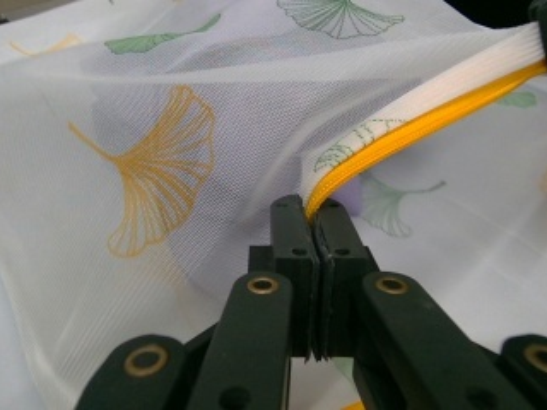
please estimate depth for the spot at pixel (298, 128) 13.7 cm
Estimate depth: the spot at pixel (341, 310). 7.7 cm
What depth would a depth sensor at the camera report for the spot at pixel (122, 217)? 17.1 cm
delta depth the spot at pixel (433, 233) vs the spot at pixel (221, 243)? 2.9 cm
